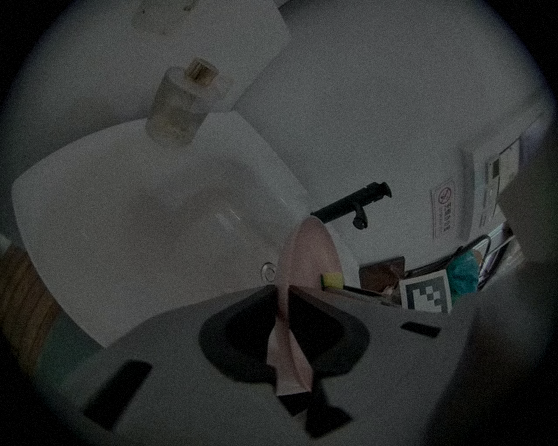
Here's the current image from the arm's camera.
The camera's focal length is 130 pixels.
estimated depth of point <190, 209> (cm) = 19.3
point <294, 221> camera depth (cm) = 29.1
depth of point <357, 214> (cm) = 22.9
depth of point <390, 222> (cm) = 38.6
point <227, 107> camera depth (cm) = 24.5
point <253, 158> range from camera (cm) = 25.0
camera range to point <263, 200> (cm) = 27.3
